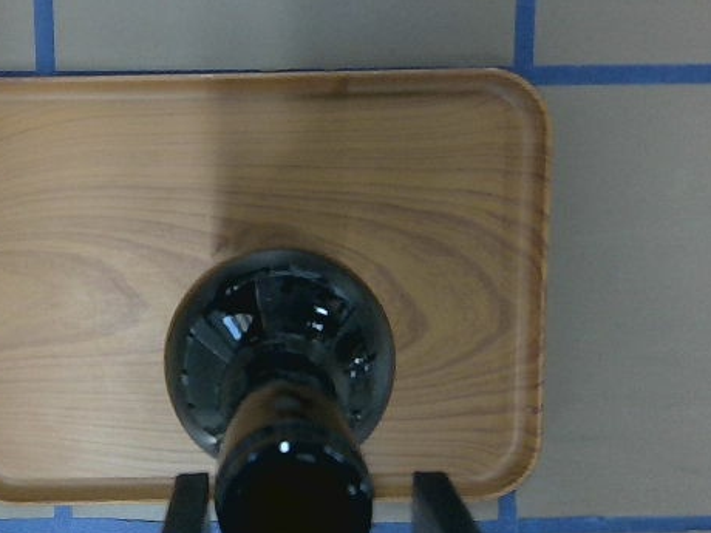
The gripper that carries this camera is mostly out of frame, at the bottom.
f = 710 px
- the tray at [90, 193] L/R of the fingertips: Left.
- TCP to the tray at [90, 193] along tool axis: 0.22 metres.
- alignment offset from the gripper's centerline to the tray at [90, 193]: Left by 0.10 metres and up by 0.07 metres.
